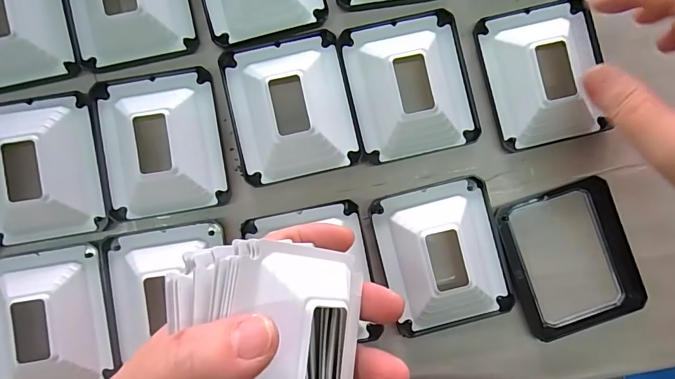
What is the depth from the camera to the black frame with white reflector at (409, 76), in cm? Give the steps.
Edge pixels: (394, 19), (425, 153)
True span across the line of sight: about 7.7 cm
Apparent span = sqrt((425 - 394)^2 + (153 - 19)^2) = 138 px
Focal length: about 410 px
Depth = focal length * true span / apparent span = 410 * 7.7 / 138 = 22.9 cm
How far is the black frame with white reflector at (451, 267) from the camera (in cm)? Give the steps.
Edge pixels: (424, 187), (459, 324)
True span across the line of sight: about 7.9 cm
Apparent span = sqrt((459 - 424)^2 + (324 - 187)^2) = 141 px
Depth = focal length * true span / apparent span = 410 * 7.9 / 141 = 23.0 cm
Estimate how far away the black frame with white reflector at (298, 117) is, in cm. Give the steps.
Edge pixels: (276, 41), (307, 175)
True span across the line of sight: about 7.7 cm
Apparent span = sqrt((307 - 276)^2 + (175 - 41)^2) = 138 px
Depth = focal length * true span / apparent span = 410 * 7.7 / 138 = 22.9 cm
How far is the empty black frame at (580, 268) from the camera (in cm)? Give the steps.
Edge pixels: (544, 192), (592, 327)
True span across the line of sight: about 8.2 cm
Apparent span = sqrt((592 - 544)^2 + (327 - 192)^2) = 143 px
Depth = focal length * true span / apparent span = 410 * 8.2 / 143 = 23.5 cm
